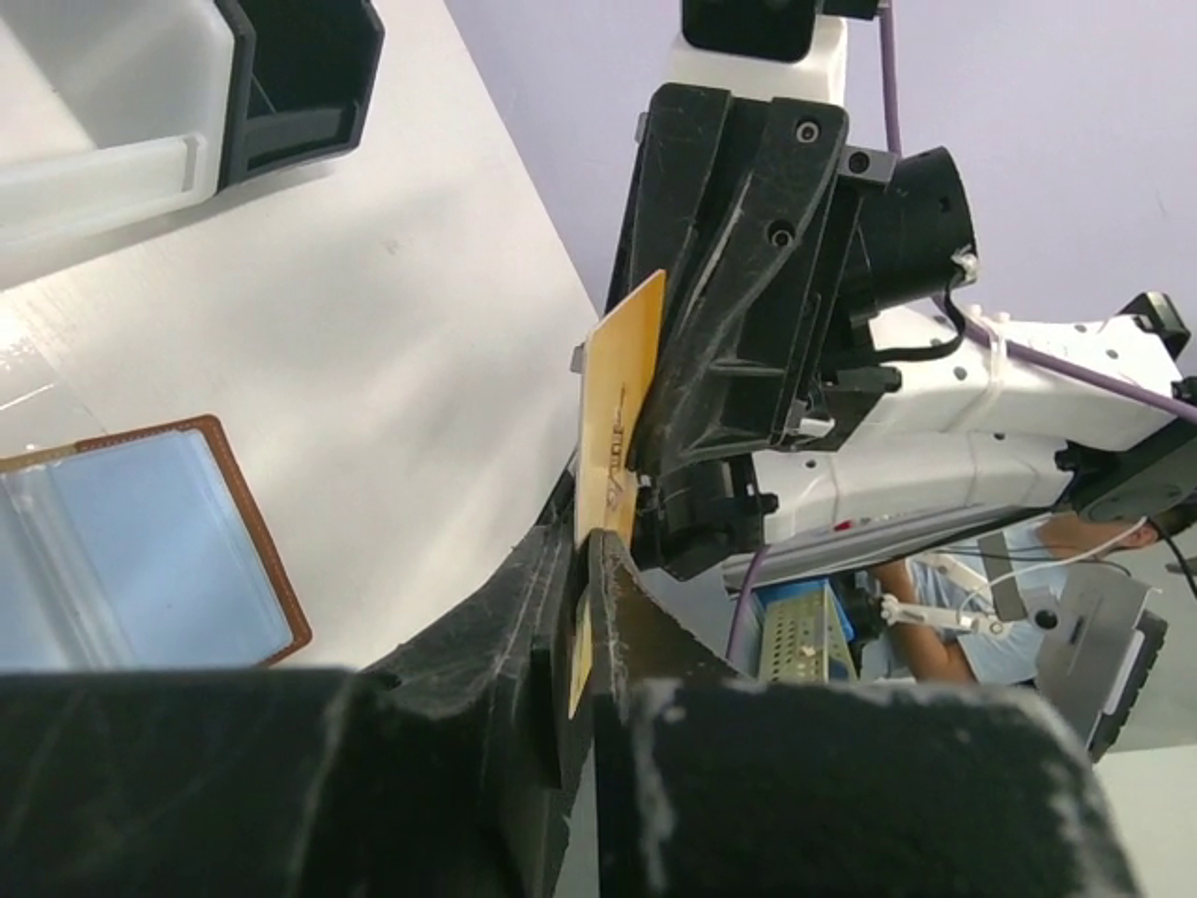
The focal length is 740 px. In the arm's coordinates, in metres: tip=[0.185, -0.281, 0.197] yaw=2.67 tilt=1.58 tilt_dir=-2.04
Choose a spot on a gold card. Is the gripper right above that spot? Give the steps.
Gold card: pixel (621, 347)
Spot straight below the gripper: (50, 697)
Error right in the image ≈ -0.019 m, after correcting for the viewing angle (in raw pixels, the point is right of the landing spot)
Error up in the image ≈ 0.030 m
Image right, in the arm's axes = (cos(yaw), sin(yaw)) = (cos(2.67), sin(2.67)) = (-0.891, 0.454)
Image up, in the arm's axes = (-sin(yaw), cos(yaw)) = (-0.454, -0.891)
Move = error right × image right + error up × image up = -0.019 × (-0.891, 0.454) + 0.030 × (-0.454, -0.891) = (0.003, -0.035) m
New position = tip + move = (0.185, -0.281) + (0.003, -0.035) = (0.188, -0.316) m
Distance to move = √(0.003² + (-0.035)²) = 0.035 m
Lined up (within 0.02 m)? 0.035 ≥ 0.02, so no
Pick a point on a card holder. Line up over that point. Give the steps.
Card holder: pixel (139, 556)
Spot straight below the gripper: (50, 697)
Error right in the image ≈ 0.000 m
Error up in the image ≈ 0.048 m
Image right, in the arm's axes = (cos(yaw), sin(yaw)) = (cos(2.67), sin(2.67)) = (-0.891, 0.454)
Image up, in the arm's axes = (-sin(yaw), cos(yaw)) = (-0.454, -0.891)
Move = error right × image right + error up × image up = 0.000 × (-0.891, 0.454) + 0.048 × (-0.454, -0.891) = (-0.022, -0.043) m
New position = tip + move = (0.185, -0.281) + (-0.022, -0.043) = (0.163, -0.324) m
Distance to move = √((-0.022)² + (-0.043)²) = 0.048 m
Lined up before moving (within 0.02 m)? 0.048 ≥ 0.02, so no
